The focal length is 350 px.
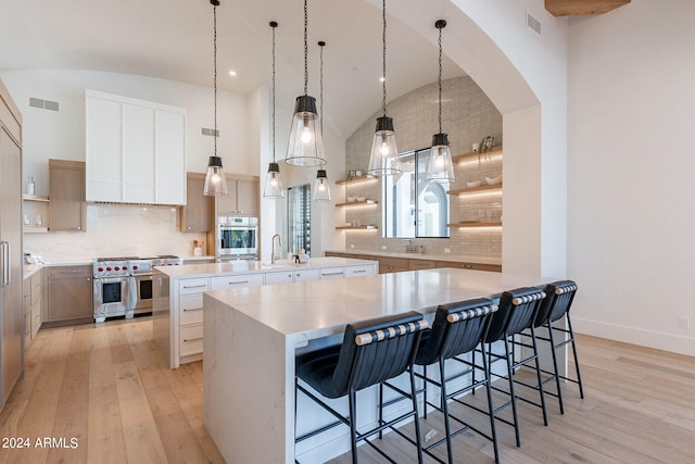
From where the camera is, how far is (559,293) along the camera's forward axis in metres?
2.51

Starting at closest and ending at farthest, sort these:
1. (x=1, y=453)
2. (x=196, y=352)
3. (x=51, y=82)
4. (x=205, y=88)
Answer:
1. (x=1, y=453)
2. (x=196, y=352)
3. (x=51, y=82)
4. (x=205, y=88)

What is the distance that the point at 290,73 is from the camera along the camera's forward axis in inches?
229

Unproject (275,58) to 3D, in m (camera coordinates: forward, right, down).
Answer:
(5.40, -1.12, -2.70)

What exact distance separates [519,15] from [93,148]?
18.8 feet

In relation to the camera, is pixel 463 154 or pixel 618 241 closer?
pixel 618 241

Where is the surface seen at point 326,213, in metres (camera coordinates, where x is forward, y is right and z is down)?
(7.72, -0.47, -0.41)

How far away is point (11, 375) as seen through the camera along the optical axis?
2.68 metres

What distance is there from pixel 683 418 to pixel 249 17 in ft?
18.4

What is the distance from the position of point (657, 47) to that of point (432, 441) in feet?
15.2

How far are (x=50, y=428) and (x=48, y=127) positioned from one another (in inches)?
187

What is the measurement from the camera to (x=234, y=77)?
5.99 m

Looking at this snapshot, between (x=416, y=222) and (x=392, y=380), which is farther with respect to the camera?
(x=416, y=222)

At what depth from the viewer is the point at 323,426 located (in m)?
2.00

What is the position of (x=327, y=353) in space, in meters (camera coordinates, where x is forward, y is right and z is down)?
(1.96, -0.11, 0.69)

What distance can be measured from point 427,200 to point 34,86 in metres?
6.33

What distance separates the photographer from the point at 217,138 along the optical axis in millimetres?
6461

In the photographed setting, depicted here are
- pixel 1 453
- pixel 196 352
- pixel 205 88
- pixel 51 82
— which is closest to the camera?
pixel 1 453

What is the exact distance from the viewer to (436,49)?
4762mm

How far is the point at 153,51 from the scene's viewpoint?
5039mm

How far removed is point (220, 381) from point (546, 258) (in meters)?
3.53

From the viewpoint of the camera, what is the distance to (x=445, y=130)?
5.85m

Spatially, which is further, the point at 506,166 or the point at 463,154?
the point at 463,154
